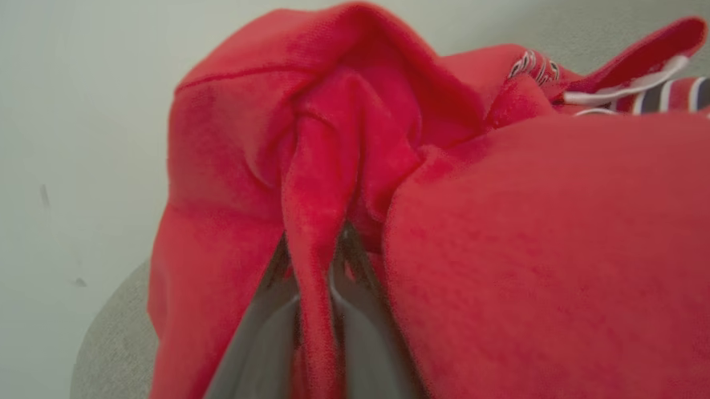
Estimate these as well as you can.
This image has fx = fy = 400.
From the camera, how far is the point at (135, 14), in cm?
It's about 28.6 centimetres away.
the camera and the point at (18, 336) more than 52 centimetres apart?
No
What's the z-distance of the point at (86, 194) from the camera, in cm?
Looks like 32.3 centimetres.
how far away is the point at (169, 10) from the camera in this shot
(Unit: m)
About 0.298 metres from the camera.
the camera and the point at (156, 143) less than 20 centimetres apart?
No
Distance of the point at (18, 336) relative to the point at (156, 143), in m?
Somewhere around 0.241 metres.
